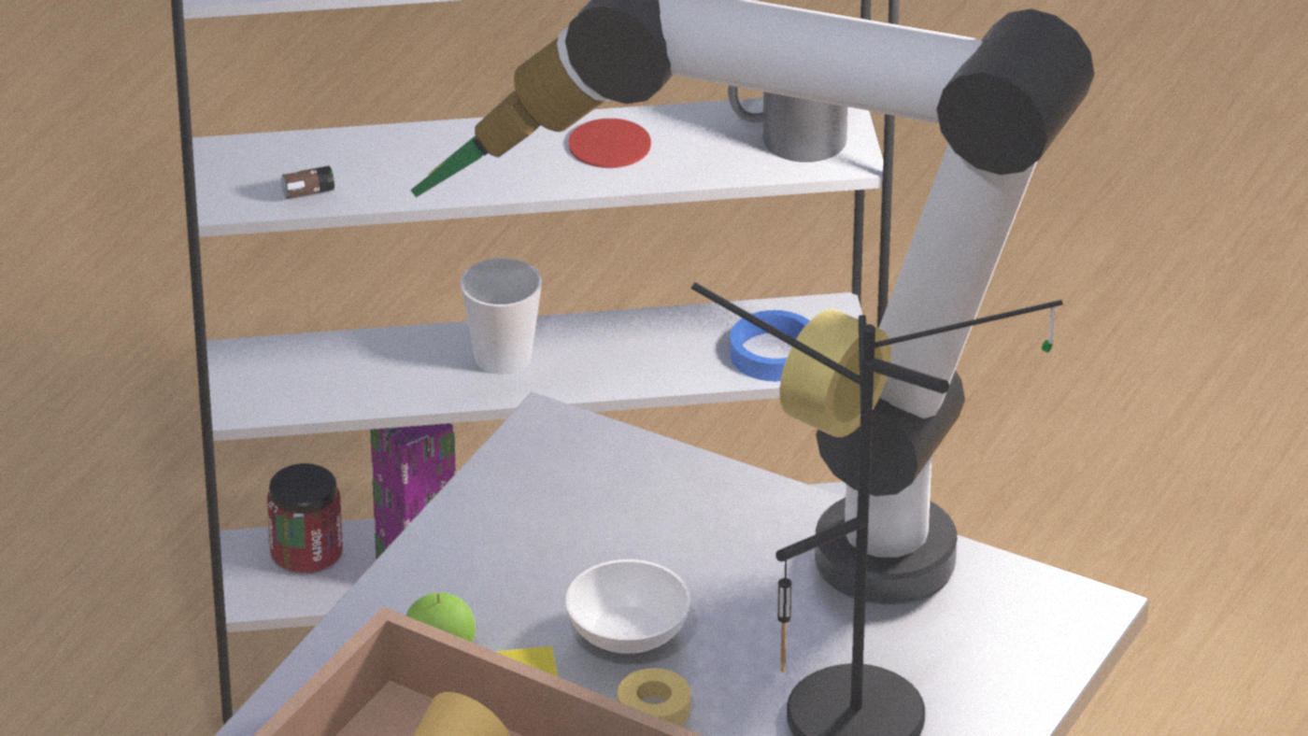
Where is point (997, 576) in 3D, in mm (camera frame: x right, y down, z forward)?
(321, 195, 4476)

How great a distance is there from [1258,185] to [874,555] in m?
2.014

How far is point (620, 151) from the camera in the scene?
496.5 centimetres

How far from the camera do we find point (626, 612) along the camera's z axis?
442.8cm

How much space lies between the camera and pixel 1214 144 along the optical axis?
6399mm

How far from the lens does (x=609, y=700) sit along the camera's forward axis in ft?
13.859

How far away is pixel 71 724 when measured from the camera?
17.965ft

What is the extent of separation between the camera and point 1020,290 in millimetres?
6139

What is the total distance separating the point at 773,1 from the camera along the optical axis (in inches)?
262.78

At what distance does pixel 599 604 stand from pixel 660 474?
8.31 inches

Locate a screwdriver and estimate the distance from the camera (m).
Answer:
(784, 614), 4.112 m

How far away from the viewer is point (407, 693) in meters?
4.339

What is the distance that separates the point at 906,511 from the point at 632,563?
25.8 cm

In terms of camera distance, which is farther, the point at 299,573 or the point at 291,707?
the point at 299,573

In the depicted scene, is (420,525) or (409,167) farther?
(409,167)

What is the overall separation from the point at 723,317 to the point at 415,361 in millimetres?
340

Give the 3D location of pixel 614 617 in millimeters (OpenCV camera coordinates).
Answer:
(-37, 231, 4422)

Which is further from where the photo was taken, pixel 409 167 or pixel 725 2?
pixel 409 167
